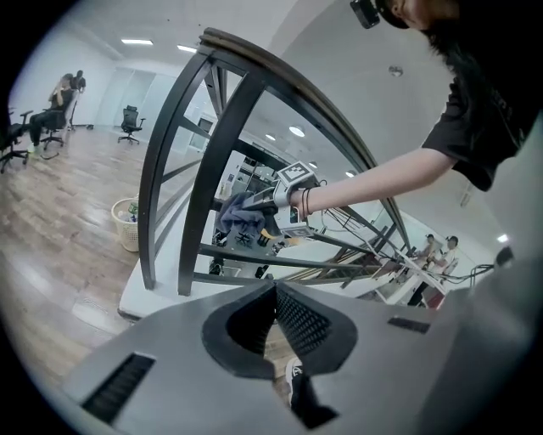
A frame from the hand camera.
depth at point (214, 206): 14 in
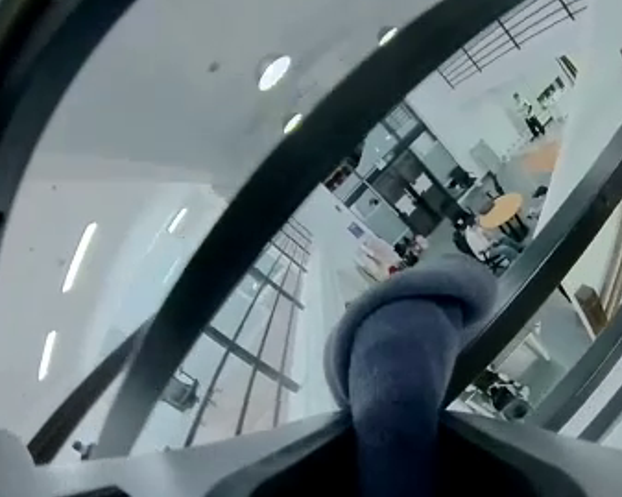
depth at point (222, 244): 7 in
